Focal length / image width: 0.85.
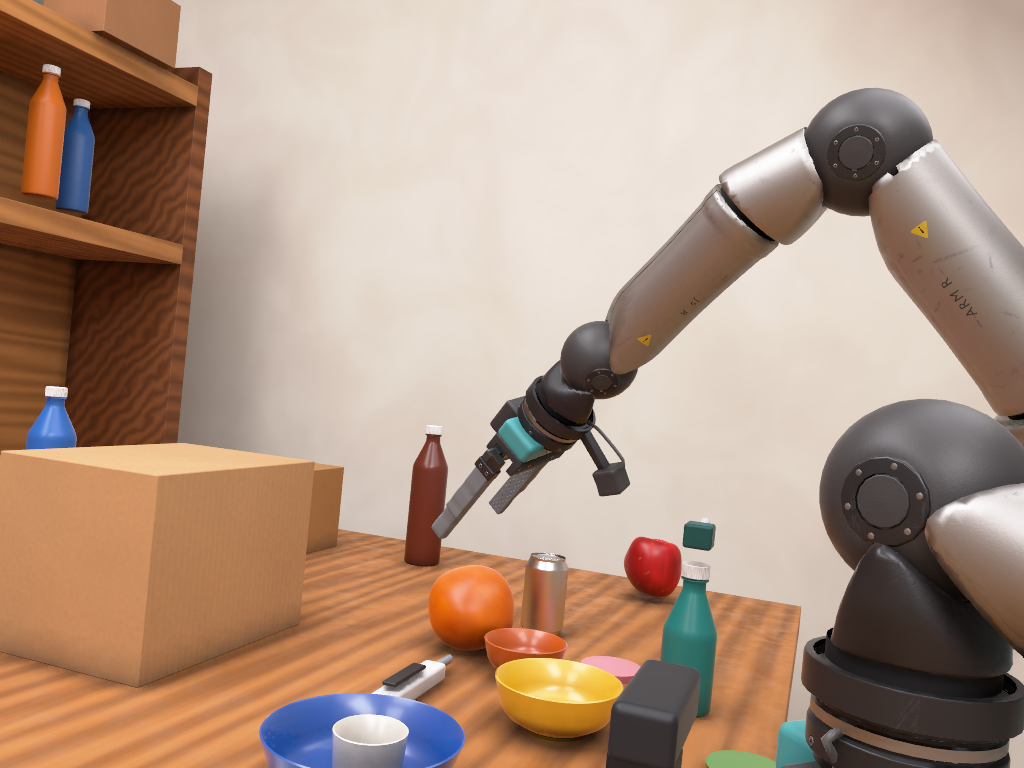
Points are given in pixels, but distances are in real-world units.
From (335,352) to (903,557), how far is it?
7.684 feet

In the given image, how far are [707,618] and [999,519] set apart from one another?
0.844 metres

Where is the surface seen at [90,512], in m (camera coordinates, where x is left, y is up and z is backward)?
(0.487, -0.148, -1.010)

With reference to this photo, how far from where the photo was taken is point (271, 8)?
264.2 centimetres

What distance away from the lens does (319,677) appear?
1069 millimetres

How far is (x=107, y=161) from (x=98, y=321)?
42.0 cm

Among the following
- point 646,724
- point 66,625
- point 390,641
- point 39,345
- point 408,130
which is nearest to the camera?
point 646,724

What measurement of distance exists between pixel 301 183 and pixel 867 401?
1.674m

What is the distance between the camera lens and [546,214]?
2323 millimetres

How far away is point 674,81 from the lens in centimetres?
221.8

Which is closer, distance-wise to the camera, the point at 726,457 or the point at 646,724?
the point at 646,724

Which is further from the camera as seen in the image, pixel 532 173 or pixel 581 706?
pixel 532 173

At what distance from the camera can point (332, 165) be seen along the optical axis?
100.45 inches

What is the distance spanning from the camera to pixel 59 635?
40.15 inches

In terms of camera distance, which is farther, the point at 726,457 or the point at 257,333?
the point at 257,333

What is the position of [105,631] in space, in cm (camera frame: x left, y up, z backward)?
(46.3, -28.2, -99.7)

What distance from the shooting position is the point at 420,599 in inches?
58.60

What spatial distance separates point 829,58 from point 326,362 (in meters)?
1.546

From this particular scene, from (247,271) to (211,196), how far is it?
275mm

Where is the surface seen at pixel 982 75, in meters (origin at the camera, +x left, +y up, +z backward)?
(-1.064, 0.698, -1.980)

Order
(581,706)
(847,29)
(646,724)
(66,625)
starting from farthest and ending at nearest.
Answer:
(847,29) → (66,625) → (581,706) → (646,724)

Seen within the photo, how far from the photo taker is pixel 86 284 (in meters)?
2.301

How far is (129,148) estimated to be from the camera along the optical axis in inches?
89.26
